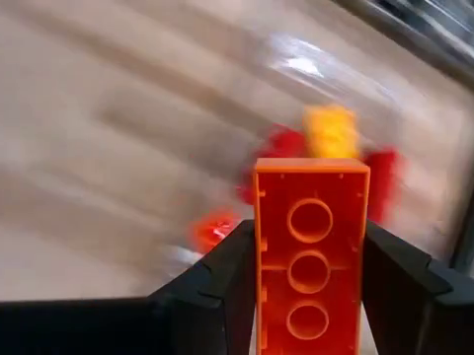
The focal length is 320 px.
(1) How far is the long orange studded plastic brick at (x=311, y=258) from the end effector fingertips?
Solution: 2.0 centimetres
